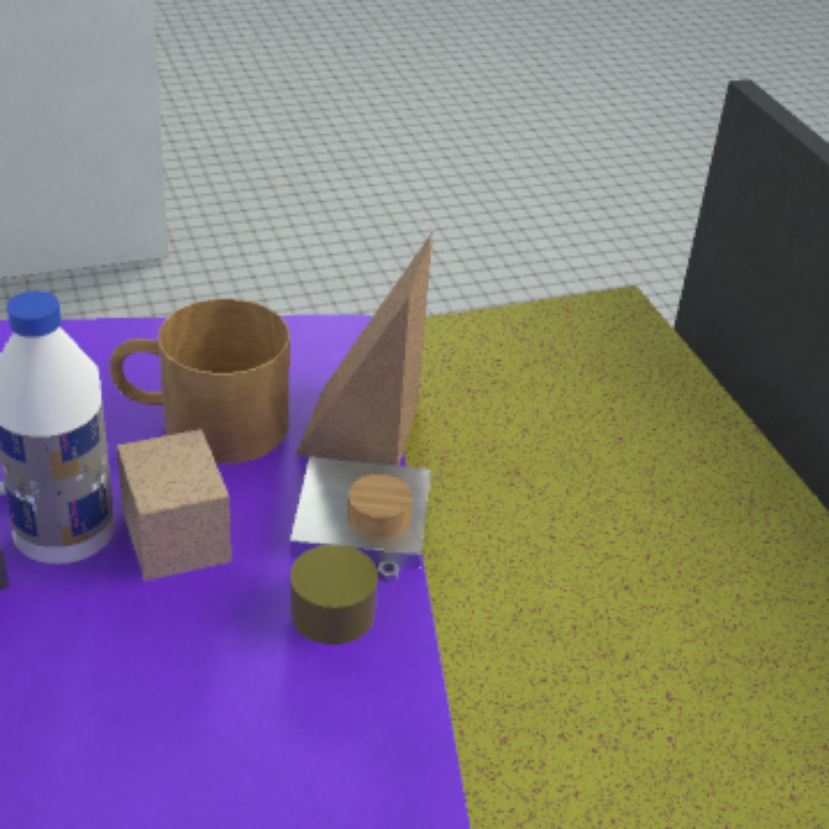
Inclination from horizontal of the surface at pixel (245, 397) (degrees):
90
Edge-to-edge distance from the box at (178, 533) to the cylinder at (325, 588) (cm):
5.3
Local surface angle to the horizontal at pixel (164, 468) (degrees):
0
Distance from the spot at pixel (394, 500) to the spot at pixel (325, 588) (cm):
9.3
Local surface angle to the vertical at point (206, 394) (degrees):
0
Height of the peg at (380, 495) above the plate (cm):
2.0
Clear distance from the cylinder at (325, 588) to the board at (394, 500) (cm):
1.9
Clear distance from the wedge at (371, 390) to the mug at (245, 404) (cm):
1.2
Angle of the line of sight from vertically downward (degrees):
51
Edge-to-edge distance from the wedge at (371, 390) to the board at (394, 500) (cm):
0.8
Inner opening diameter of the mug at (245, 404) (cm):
9.0
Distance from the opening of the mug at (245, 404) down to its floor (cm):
7.8
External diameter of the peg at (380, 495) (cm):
4.3
